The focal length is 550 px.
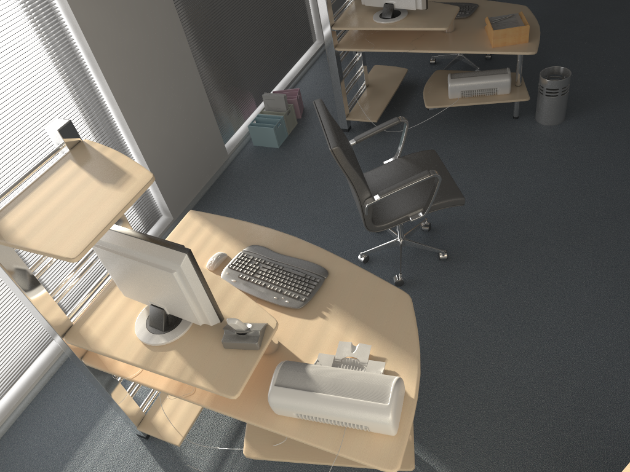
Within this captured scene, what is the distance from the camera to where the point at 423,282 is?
126 inches

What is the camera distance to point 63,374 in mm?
3204

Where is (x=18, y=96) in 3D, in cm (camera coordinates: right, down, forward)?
(-154, -73, 284)

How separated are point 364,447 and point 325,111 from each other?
1656 millimetres

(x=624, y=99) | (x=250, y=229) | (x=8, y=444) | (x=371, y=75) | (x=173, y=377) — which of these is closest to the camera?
(x=173, y=377)

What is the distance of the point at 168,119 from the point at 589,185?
2.85 meters

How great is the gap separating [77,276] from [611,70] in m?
4.30

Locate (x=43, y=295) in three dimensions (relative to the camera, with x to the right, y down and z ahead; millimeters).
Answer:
(-1035, 227, 2084)

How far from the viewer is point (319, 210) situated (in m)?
3.85

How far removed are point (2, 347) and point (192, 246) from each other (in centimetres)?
129

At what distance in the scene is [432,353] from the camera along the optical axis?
2.85 metres

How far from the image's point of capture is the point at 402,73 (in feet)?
15.6

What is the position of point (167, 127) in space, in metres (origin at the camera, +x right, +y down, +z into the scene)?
(-1.03, -0.76, 3.80)

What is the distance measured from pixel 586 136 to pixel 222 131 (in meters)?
2.77

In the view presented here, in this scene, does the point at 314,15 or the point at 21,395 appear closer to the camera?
the point at 21,395

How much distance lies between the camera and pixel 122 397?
2.57 meters

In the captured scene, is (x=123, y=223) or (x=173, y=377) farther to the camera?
(x=123, y=223)

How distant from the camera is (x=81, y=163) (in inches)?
78.4

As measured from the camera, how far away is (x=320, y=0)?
379 cm

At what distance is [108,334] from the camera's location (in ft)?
7.07

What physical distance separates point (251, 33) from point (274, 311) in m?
3.13

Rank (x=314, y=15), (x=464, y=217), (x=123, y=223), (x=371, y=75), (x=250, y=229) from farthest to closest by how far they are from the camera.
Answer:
1. (x=314, y=15)
2. (x=371, y=75)
3. (x=464, y=217)
4. (x=250, y=229)
5. (x=123, y=223)

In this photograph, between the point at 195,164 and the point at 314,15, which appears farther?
the point at 314,15
